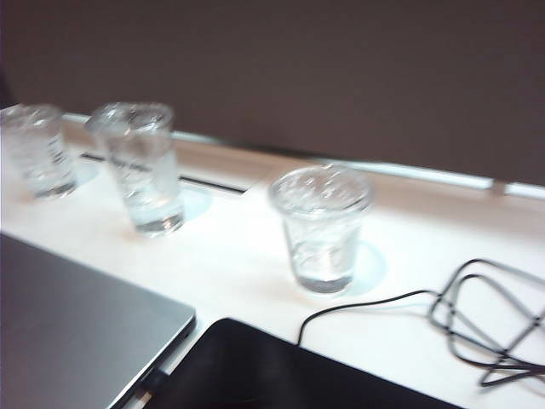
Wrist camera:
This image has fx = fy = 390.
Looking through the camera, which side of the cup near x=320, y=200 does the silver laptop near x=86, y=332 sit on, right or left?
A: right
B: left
B
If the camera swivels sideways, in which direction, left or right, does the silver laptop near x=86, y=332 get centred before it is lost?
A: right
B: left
B
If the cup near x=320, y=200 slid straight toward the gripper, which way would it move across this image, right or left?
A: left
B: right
A
